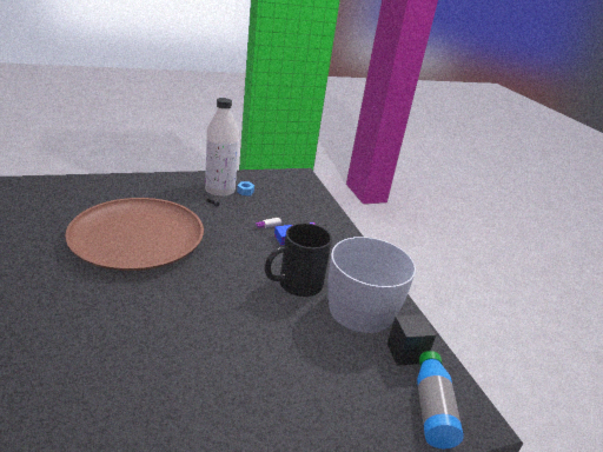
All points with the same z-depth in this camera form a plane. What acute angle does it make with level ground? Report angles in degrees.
59°
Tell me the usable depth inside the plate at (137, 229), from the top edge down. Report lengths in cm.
1.7 cm
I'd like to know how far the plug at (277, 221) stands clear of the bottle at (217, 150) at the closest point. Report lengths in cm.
13.5 cm
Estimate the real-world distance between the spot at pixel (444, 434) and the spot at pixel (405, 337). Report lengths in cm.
13.3 cm
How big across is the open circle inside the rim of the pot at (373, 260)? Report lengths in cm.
12.3 cm
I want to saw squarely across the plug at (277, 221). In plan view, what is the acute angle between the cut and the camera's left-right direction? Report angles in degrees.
54°
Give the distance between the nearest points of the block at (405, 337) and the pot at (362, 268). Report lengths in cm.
1.6 cm
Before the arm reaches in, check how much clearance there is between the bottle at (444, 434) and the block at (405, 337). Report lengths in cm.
0.6 cm
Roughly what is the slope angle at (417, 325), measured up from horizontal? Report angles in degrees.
0°
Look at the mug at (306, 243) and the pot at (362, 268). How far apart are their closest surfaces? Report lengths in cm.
1.1 cm
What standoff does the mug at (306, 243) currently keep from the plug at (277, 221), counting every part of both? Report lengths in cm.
13.3 cm
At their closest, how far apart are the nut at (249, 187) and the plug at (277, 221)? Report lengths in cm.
11.8 cm
